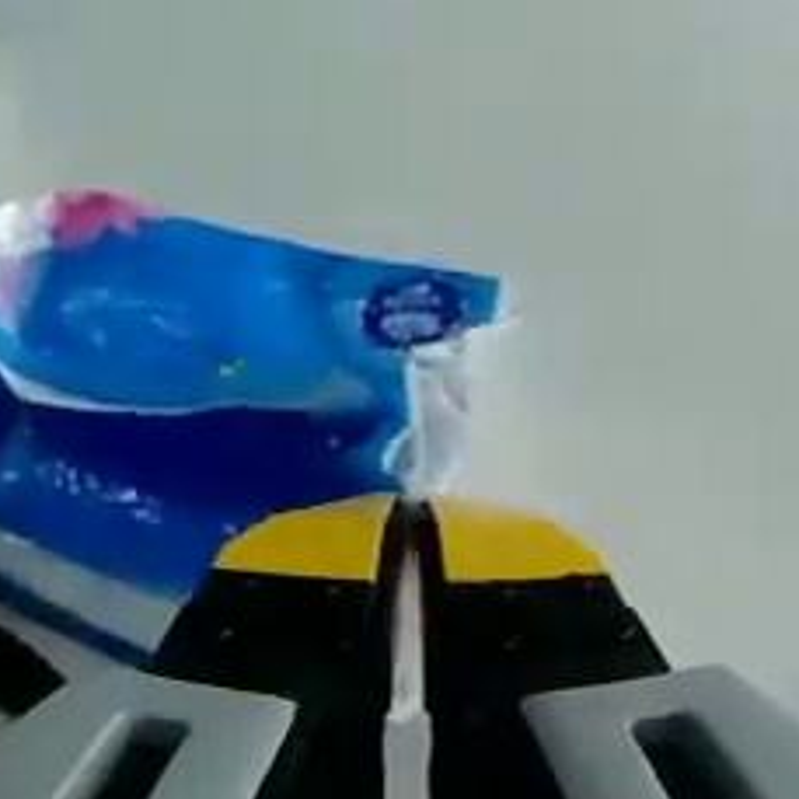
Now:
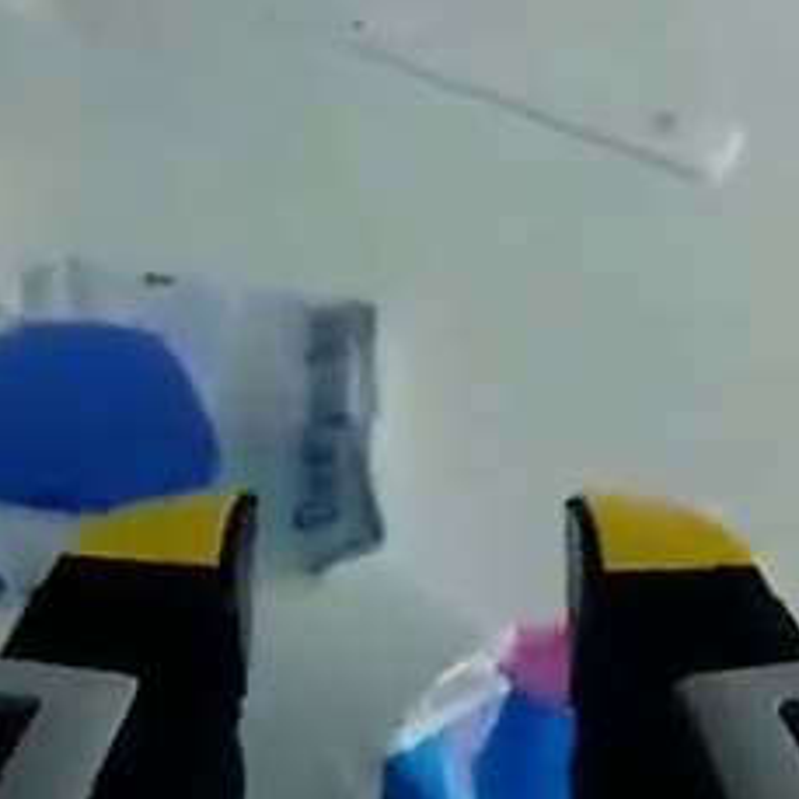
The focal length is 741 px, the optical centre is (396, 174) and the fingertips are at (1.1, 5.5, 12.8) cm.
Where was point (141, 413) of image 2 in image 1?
out of view
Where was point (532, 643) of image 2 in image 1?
[70, 203]
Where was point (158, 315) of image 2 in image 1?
out of view
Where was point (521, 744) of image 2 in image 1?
[65, 287]
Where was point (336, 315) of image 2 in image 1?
out of view
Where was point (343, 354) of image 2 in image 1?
out of view
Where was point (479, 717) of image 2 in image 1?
[23, 264]
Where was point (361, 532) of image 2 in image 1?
out of view
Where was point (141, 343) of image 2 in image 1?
out of view
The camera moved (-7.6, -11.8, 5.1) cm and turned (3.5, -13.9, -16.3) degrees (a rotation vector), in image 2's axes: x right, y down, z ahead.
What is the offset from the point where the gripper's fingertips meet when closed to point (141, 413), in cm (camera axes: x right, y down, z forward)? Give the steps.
In image 1: out of view, so can't triangulate
Estimated depth: about 22.2 cm
Right of the camera: about -8.3 cm
Down from the camera: about 7.8 cm
Offset = (right, down, depth) - fingertips = (-8.3, 7.8, 22.2) - (1.1, 5.5, 12.8) = (-9.4, 2.3, 9.4) cm
Between the fingers? no
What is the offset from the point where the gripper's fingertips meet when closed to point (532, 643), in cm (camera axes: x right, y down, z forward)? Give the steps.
In image 1: (70, 203)
Lens distortion: too large to triangulate
Estimated depth: about 15.8 cm
Right of the camera: about 3.4 cm
Down from the camera: about 11.9 cm
Offset = (right, down, depth) - fingertips = (3.4, 11.9, 15.8) - (1.1, 5.5, 12.8) = (2.3, 6.4, 3.0) cm
Between the fingers? no
